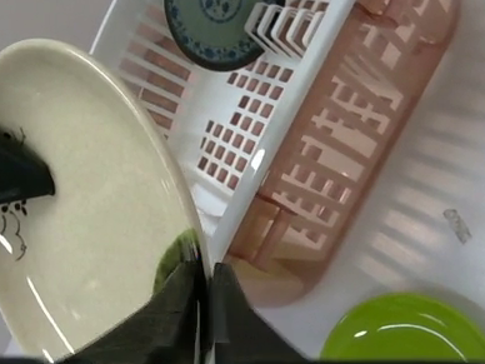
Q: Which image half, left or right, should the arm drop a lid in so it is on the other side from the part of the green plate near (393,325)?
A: Left.
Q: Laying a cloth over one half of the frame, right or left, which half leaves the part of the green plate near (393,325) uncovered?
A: Left.
